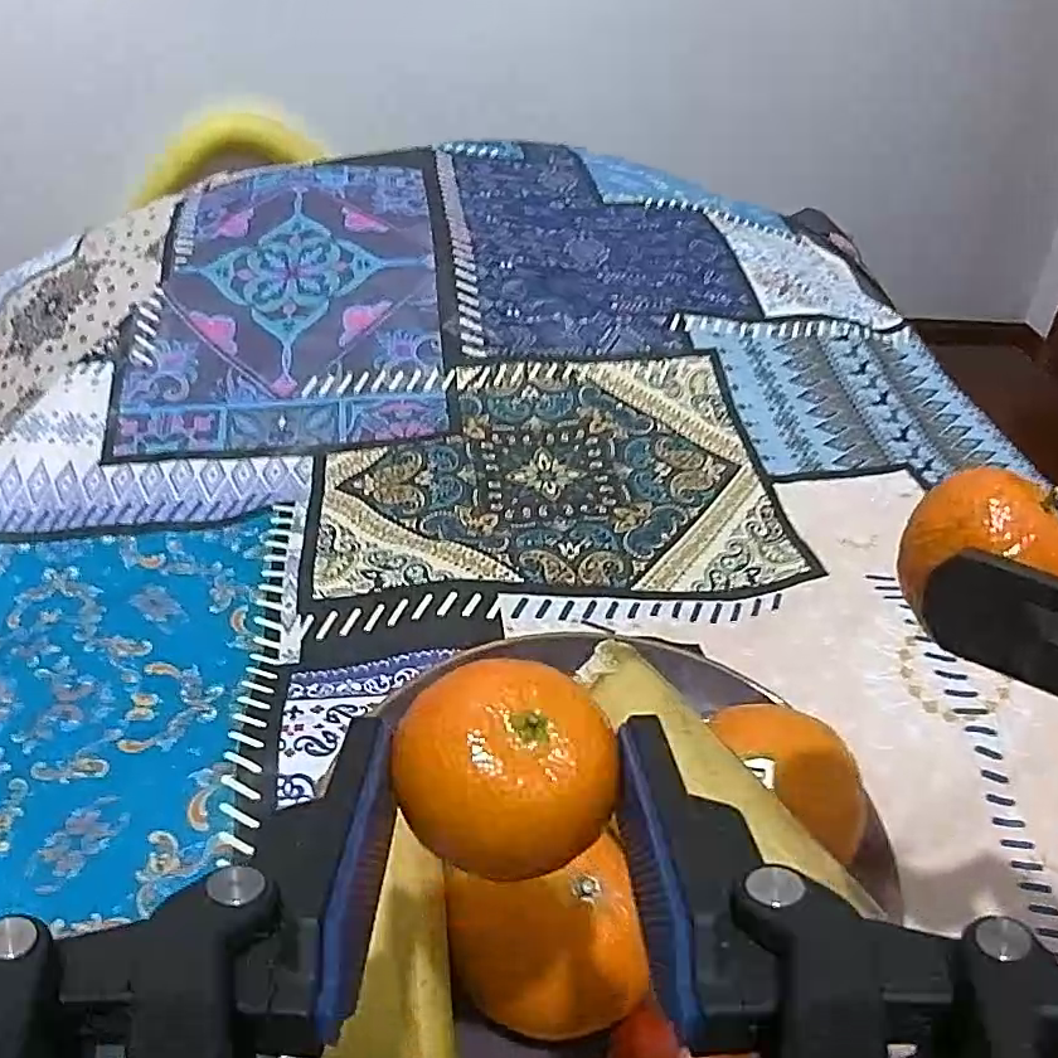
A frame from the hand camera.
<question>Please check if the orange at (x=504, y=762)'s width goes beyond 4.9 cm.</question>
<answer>nope</answer>
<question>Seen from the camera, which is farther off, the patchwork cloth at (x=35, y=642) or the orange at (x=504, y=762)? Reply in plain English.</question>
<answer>The patchwork cloth lies farther out.</answer>
